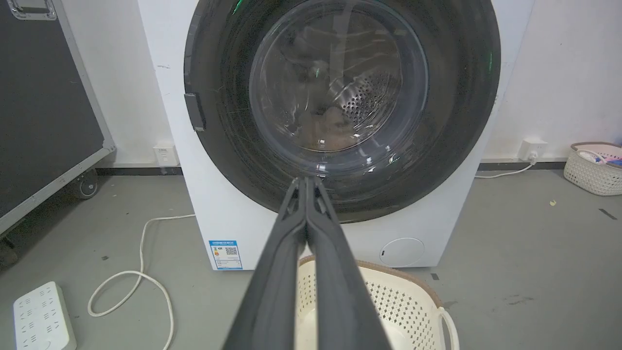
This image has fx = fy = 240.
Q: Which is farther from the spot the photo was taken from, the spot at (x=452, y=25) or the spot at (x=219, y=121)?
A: spot at (x=219, y=121)
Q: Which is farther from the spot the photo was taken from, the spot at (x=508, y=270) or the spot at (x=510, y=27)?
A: spot at (x=508, y=270)
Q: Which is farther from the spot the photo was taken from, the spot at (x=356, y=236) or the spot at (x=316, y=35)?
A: spot at (x=356, y=236)
